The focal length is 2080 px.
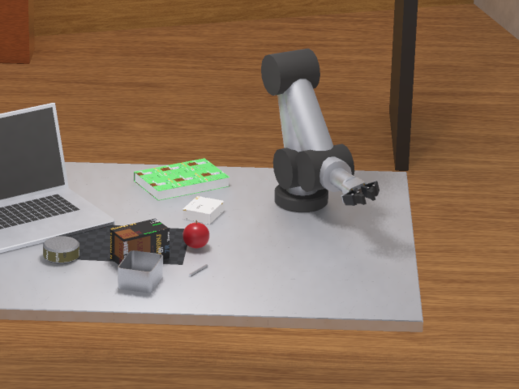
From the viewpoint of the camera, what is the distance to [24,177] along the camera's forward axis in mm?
5129

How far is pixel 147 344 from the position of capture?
5912 millimetres

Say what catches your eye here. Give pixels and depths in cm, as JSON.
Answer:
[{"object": "bin", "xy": [140, 271], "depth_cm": 467.5}]

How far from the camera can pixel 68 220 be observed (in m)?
5.02

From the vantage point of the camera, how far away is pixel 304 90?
5.07 metres

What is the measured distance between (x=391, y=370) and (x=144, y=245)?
1233 mm

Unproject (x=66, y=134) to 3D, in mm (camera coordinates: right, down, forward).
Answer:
(-681, -211, 7355)

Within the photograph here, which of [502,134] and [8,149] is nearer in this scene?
[8,149]

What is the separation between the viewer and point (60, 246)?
482.2cm

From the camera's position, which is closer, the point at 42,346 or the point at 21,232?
the point at 21,232

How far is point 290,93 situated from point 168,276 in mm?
599

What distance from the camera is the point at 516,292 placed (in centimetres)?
627.0

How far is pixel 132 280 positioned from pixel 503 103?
332.3 cm

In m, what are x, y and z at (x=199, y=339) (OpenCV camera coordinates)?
(-0.173, 0.414, 5.947)

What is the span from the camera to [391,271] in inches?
189.85

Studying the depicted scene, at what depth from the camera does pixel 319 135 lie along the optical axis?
5.05 metres

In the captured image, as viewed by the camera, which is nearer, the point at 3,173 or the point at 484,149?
the point at 3,173

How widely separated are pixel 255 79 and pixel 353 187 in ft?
10.01
